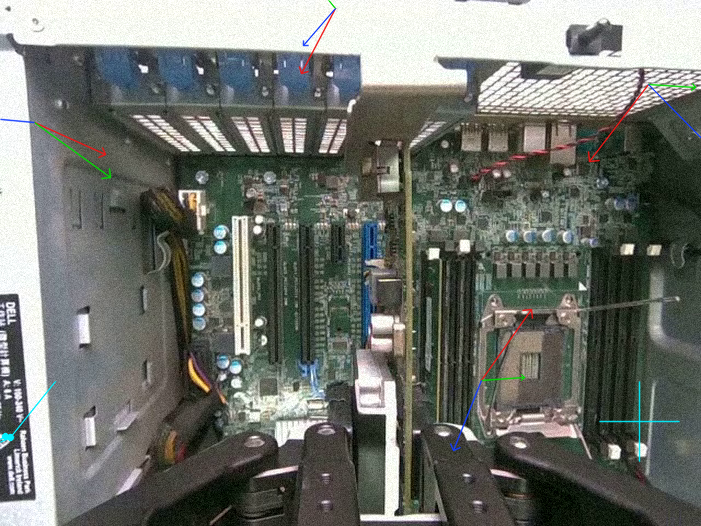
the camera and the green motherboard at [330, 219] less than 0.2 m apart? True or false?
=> false
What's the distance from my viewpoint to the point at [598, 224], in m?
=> 0.300 m
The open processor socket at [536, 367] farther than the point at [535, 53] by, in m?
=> 0.169 m
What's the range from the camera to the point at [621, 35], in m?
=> 0.137 m
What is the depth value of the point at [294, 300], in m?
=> 0.279 m
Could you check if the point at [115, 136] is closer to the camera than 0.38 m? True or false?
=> true
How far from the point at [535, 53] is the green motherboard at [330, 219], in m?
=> 0.165 m
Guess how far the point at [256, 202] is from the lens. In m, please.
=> 0.270 m
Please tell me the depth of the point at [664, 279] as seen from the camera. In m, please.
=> 0.301 m
